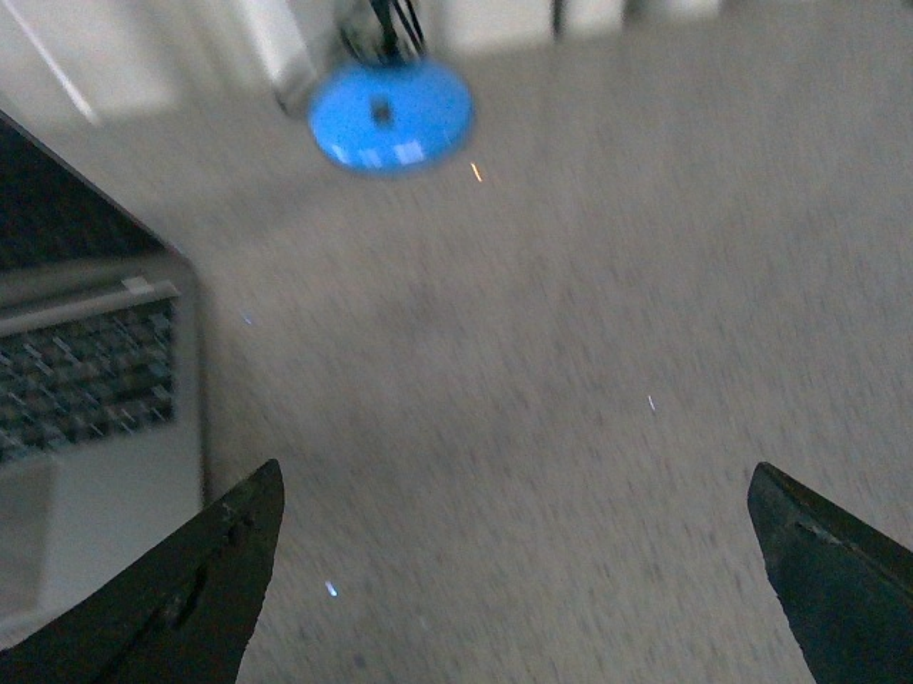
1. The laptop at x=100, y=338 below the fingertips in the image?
No.
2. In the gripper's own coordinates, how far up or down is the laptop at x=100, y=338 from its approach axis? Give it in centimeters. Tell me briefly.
It's 10.9 centimeters down in the gripper's frame.
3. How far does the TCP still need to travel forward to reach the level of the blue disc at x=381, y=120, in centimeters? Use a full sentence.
The along-axis distance from the fingertips to the blue disc at x=381, y=120 works out to 39.5 centimeters.
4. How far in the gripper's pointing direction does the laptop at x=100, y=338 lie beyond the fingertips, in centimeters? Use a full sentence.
Along the tool axis, the laptop at x=100, y=338 sits beyond the tool tip by 24.7 centimeters.
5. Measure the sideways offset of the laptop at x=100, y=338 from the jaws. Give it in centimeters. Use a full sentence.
The sideways correction needed to align the end effector with the laptop at x=100, y=338 is 24.2 centimeters left.
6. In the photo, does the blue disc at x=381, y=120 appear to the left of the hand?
yes
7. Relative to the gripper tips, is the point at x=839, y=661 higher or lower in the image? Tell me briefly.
In the image, the point at x=839, y=661 appears lower than the gripper tips.
